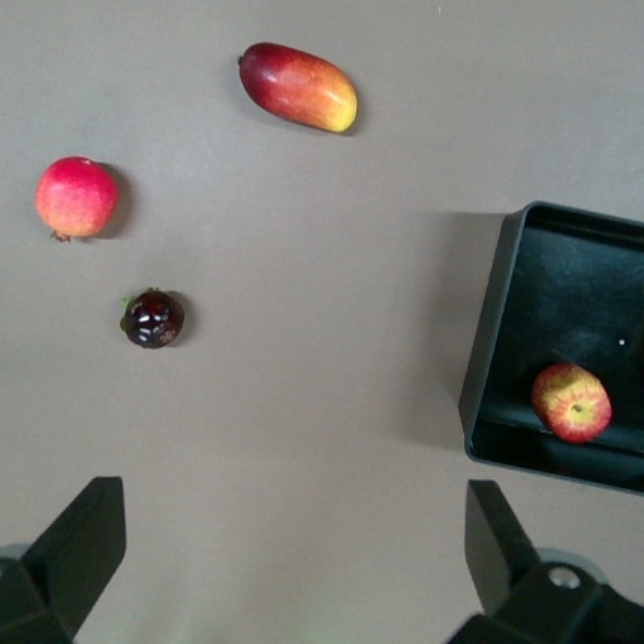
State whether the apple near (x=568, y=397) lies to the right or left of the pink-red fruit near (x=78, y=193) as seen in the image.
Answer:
Right.
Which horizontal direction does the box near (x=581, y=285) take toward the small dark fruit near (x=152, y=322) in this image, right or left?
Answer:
Left.
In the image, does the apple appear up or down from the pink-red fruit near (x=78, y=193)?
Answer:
Down.
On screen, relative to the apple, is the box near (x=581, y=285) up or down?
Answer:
Up.
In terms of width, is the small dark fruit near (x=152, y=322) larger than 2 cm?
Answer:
Yes.
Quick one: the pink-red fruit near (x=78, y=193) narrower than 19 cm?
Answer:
Yes.
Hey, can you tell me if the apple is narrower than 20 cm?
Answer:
Yes.
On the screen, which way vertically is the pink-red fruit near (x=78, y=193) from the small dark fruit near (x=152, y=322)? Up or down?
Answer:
Up.
